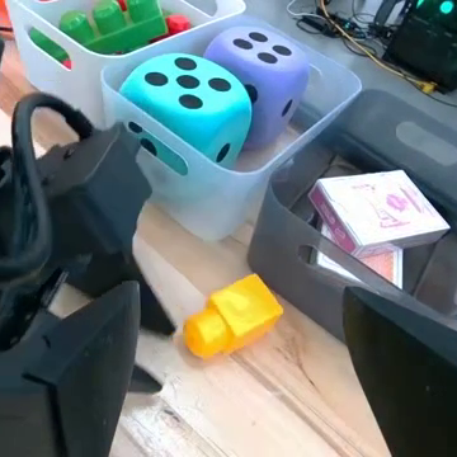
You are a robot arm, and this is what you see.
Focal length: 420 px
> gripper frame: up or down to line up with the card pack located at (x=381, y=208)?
down
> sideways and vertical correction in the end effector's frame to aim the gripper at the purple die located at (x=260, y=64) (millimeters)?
right: 33 and up: 65
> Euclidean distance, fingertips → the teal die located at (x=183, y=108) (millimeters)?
197
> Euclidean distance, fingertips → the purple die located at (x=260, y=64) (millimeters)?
271
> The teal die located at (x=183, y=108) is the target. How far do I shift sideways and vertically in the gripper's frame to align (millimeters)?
left: 25 and up: 35
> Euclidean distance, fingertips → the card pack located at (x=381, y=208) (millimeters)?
249
